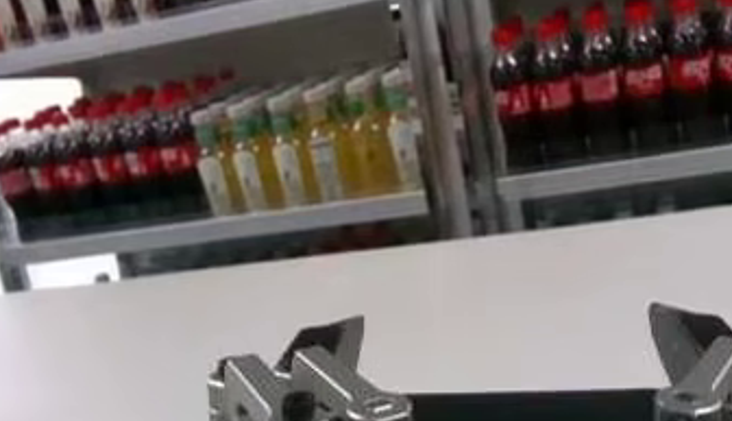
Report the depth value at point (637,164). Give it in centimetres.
Approximately 107.3 cm
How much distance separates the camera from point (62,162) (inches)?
Approximately 56.9 in
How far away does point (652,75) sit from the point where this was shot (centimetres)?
Approximately 105.0 cm
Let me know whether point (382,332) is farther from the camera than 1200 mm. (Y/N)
N
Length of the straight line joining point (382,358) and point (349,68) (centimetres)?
Approximately 106.8 cm
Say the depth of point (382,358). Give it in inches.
Approximately 18.3 in
